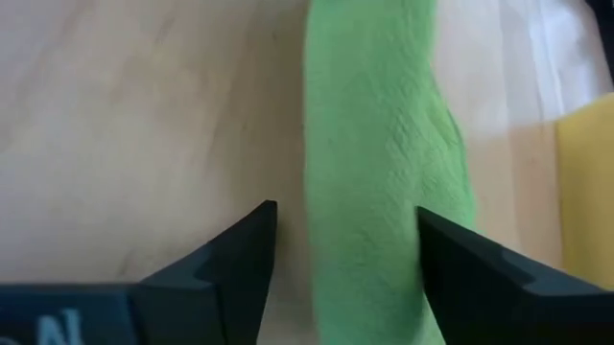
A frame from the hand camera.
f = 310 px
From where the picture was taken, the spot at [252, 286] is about 8 cm away.
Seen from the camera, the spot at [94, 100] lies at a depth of 8 cm.
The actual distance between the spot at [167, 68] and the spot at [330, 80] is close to 5 cm.
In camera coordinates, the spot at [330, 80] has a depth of 9 cm.
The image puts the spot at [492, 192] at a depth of 16 cm.
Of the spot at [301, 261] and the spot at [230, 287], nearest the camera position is the spot at [230, 287].
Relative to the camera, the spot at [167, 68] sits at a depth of 9 cm.
